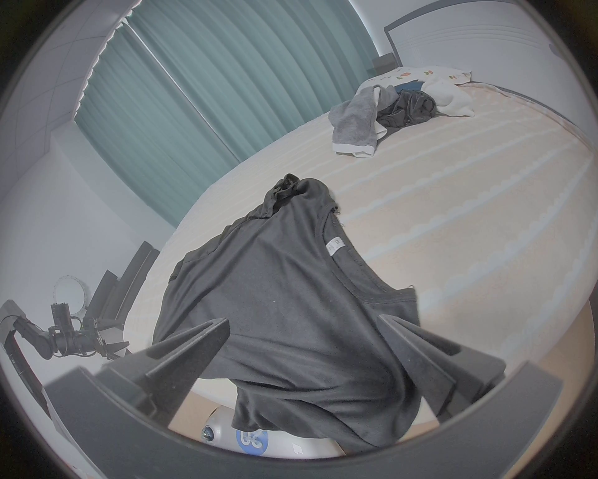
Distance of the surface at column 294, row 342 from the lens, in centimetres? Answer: It's 15.4 centimetres away.
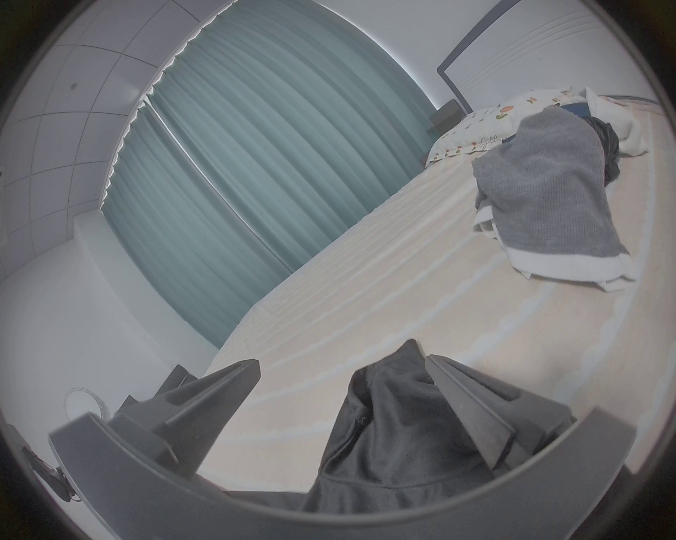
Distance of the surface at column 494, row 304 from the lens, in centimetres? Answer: It's 14.6 centimetres away.
